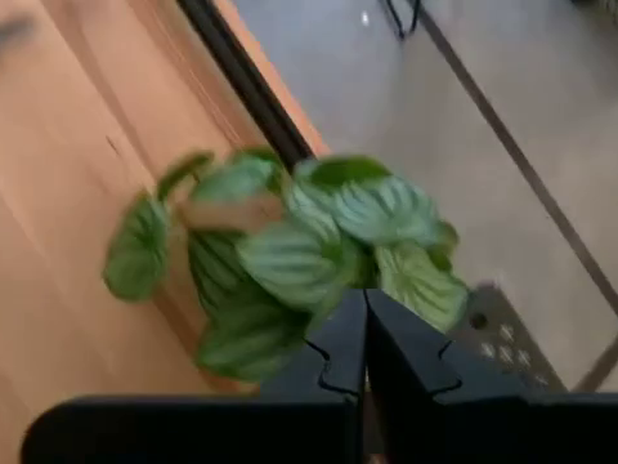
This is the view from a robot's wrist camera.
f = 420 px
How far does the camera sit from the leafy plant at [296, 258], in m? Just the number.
0.198
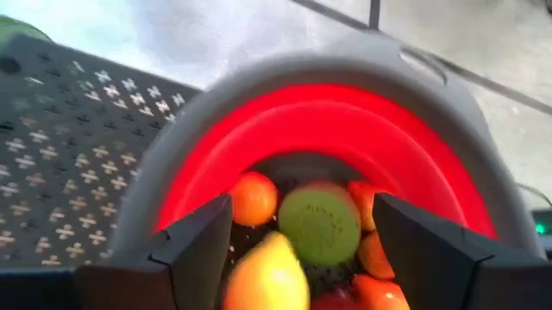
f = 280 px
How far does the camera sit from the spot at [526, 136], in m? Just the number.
2.063
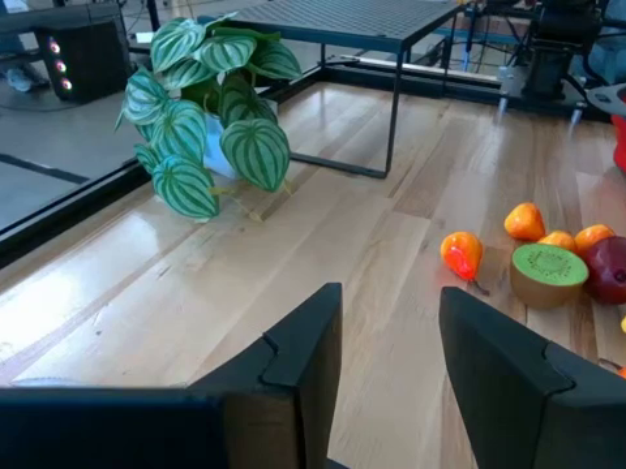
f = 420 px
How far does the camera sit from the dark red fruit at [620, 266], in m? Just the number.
0.264
